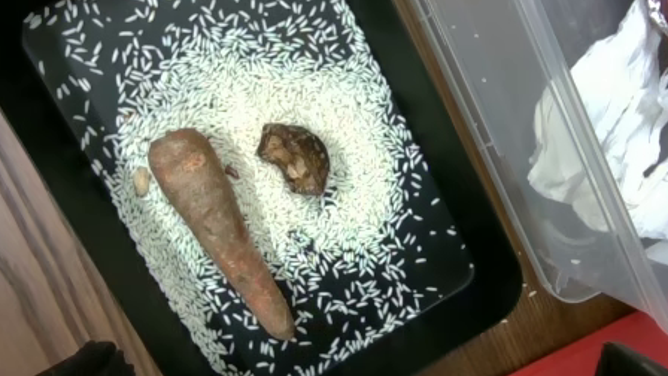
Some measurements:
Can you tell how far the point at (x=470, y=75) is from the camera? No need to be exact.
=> 28 centimetres
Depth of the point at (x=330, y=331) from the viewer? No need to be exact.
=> 28 centimetres
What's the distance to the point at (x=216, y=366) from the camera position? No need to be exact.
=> 28 centimetres
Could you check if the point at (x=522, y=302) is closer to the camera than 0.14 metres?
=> no
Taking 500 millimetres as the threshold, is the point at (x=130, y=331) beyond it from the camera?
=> no
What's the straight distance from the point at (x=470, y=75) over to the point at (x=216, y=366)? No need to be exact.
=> 22 centimetres
